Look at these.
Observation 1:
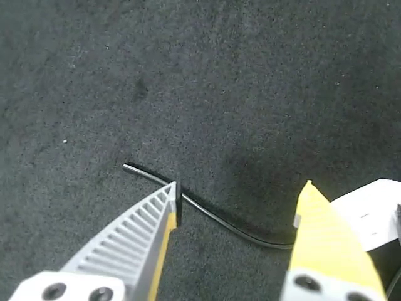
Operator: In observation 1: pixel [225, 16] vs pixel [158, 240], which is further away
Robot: Pixel [225, 16].
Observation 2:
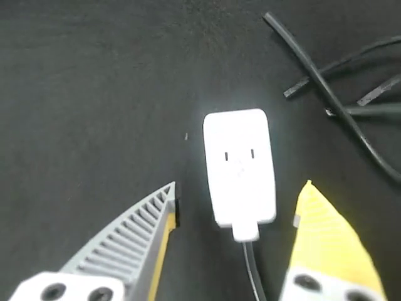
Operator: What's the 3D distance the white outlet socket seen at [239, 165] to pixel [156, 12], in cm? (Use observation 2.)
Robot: 9.3 cm.
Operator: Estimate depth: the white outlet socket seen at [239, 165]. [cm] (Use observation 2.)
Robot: 12.2 cm.
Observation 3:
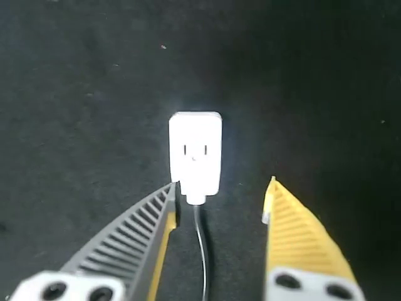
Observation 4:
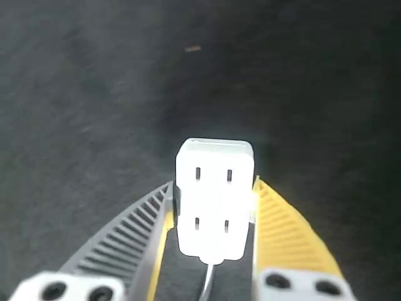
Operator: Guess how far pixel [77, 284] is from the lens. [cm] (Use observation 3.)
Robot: 7.2 cm.
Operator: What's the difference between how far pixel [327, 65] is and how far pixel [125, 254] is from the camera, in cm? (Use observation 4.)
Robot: 2.3 cm.
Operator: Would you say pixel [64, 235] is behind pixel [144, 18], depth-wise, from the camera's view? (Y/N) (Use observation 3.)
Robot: Y.
